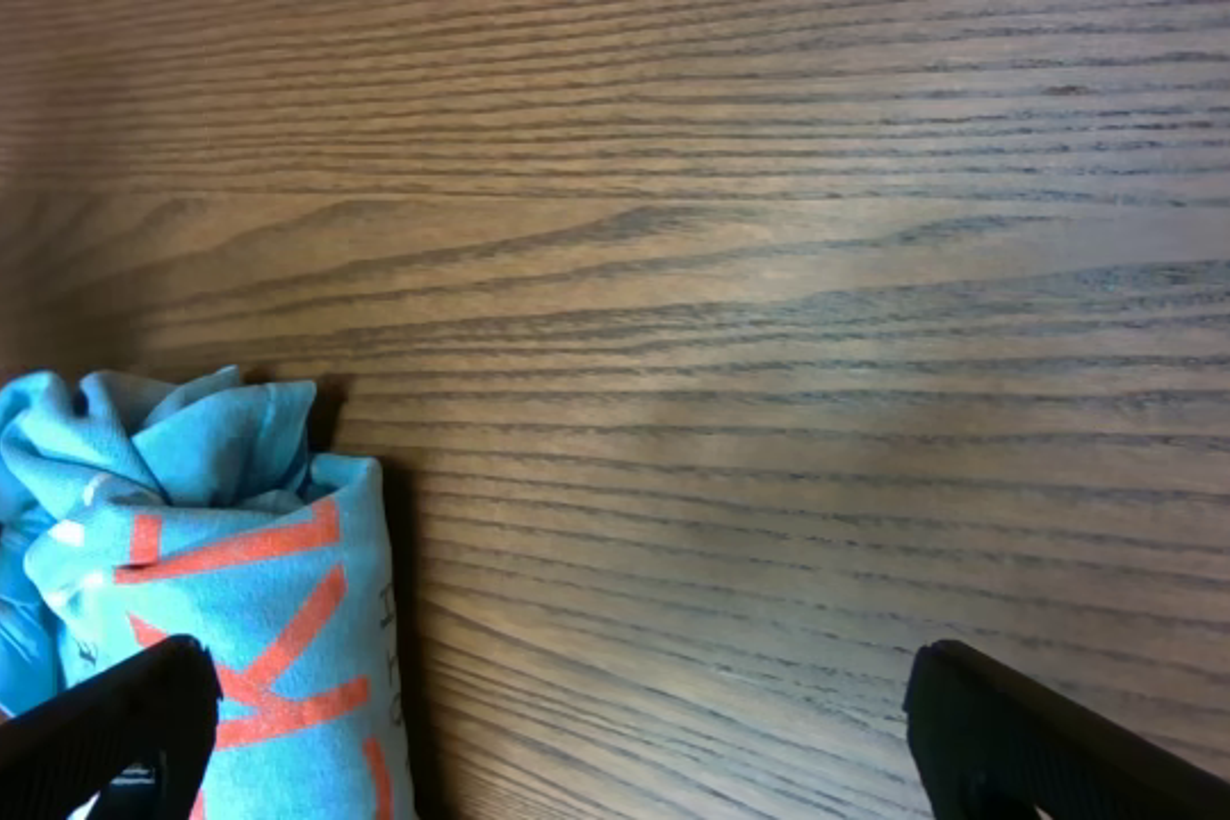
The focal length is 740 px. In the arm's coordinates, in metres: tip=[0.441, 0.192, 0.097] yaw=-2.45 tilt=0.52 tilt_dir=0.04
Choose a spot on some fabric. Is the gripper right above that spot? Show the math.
Fabric: at (194, 531)
Spot straight below the gripper: (732, 500)
Gap right in the picture ≈ -0.128 m
Gap up in the picture ≈ -0.011 m
Picture right, in the arm's axes = (cos(yaw), sin(yaw)) = (cos(-2.45), sin(-2.45)) = (-0.770, -0.638)
Picture up, in the arm's axes = (-sin(yaw), cos(yaw)) = (0.638, -0.770)
Move = gap right · picture right + gap up · picture up = -0.128 · (-0.770, -0.638) + (-0.011) · (0.638, -0.770) = (0.092, 0.090) m
Goal = tip + move = (0.441, 0.192) + (0.092, 0.090) = (0.533, 0.282) m
Length of the move = √(0.092² + 0.090²) = 0.129 m
Lined up (within 0.02 m)? 0.129 ≥ 0.02, so no
